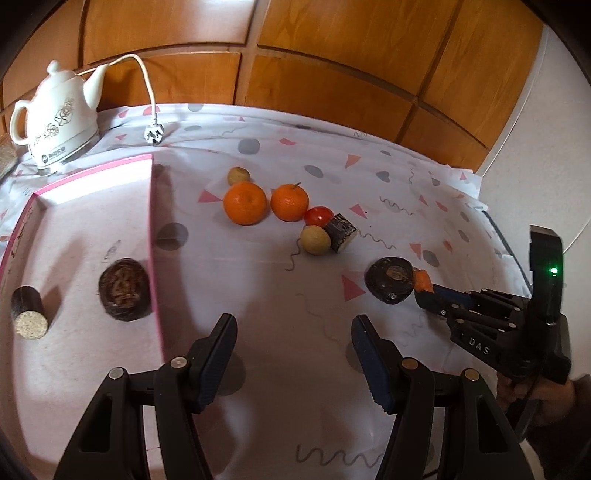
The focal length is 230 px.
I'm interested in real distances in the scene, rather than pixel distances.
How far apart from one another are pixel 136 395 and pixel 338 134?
50.9 cm

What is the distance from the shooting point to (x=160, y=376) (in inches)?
2.46

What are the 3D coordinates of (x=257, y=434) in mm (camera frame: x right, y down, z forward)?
(-22, 107, 106)

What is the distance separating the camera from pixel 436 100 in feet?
1.21

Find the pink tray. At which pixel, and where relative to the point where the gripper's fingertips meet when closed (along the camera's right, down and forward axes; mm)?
[150,207], offset (-123, -78, 35)

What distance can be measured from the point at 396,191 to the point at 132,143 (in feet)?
1.48

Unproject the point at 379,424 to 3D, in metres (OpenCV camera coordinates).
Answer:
(0.062, 0.121, 0.123)

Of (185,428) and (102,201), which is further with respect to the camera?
(102,201)

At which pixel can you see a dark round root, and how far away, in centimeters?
[125, 289], 11.4 centimeters

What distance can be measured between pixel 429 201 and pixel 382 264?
0.27 metres

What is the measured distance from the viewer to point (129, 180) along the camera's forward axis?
20.1 cm

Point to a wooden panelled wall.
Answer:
[332,55]

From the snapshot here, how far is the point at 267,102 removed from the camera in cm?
37.5

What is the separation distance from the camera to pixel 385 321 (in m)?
0.18

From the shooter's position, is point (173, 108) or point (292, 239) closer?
point (292, 239)

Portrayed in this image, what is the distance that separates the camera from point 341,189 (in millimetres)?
303

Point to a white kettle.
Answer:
(55,115)

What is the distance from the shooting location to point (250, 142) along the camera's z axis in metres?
0.28

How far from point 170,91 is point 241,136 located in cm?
20.7

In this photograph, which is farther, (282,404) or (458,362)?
(458,362)

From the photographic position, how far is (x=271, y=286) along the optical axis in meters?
0.18
